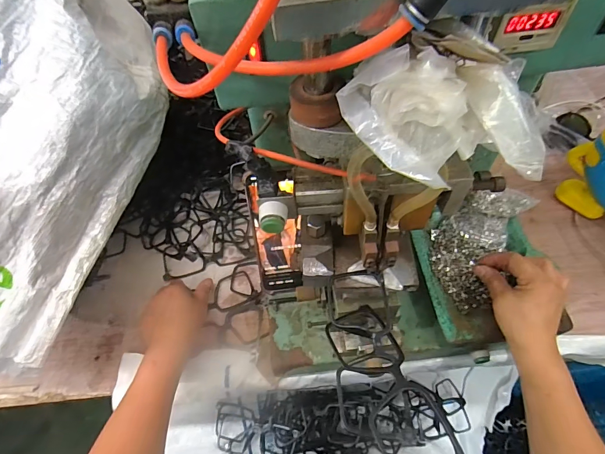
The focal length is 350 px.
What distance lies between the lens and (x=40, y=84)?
1.151 ft

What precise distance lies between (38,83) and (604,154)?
703mm

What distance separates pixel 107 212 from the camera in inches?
15.53

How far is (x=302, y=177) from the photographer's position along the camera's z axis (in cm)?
28.7

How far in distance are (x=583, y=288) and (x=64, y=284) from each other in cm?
65.4

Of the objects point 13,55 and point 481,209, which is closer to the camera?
point 13,55

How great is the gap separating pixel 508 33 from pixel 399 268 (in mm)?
204

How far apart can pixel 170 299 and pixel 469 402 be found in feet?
2.166

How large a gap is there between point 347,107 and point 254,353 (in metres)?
0.368

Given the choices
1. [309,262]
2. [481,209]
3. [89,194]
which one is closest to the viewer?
[309,262]

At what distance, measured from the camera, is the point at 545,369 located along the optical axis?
349mm

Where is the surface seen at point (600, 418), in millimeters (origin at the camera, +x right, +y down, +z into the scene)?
(776, 499, 919)

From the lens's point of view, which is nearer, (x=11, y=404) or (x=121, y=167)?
(x=121, y=167)

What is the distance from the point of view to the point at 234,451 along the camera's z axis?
55.9 centimetres

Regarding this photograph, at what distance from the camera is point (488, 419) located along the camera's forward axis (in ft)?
2.446

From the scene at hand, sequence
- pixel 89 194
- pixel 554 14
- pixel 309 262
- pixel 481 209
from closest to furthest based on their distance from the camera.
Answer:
pixel 554 14
pixel 309 262
pixel 89 194
pixel 481 209

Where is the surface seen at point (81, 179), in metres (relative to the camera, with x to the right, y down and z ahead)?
(-0.231, -0.050, 0.369)

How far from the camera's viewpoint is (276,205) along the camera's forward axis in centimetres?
27.9

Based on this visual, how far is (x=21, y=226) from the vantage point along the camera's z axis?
342mm

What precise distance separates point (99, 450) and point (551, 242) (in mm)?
643

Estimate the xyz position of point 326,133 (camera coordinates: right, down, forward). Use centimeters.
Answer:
(1.5, -5.7, 21.4)

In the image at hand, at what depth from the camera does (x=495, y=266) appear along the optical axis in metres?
0.409

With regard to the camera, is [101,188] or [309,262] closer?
[309,262]
